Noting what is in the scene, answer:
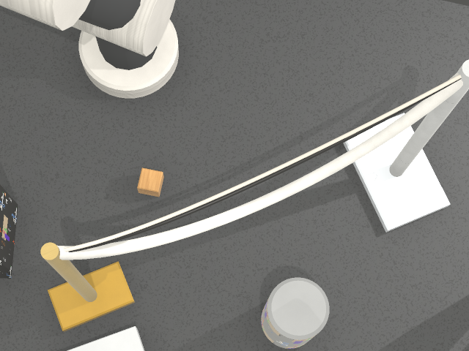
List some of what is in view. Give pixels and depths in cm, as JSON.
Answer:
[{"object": "cube", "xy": [150, 182], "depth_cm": 105.5}]

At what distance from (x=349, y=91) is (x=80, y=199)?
365mm

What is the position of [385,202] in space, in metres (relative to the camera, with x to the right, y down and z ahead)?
(0.184, 0.034, 1.068)

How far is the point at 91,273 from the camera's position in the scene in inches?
40.73

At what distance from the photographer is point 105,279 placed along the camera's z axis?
103.3 centimetres

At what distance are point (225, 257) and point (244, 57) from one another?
0.865ft

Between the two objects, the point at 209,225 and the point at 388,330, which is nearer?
the point at 209,225

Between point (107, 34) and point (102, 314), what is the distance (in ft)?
1.066

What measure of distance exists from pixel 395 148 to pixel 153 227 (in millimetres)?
386

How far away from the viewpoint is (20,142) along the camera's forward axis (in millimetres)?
1092

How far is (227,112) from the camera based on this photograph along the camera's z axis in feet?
3.642

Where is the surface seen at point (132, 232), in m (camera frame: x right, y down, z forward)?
(-0.096, 0.054, 0.826)

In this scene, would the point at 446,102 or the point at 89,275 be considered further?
the point at 89,275

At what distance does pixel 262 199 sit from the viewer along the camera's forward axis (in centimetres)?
93.0

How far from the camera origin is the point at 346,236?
3.513 ft

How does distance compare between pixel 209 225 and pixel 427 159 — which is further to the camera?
pixel 427 159

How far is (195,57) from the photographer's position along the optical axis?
1.130m

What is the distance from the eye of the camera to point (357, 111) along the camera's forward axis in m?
1.116
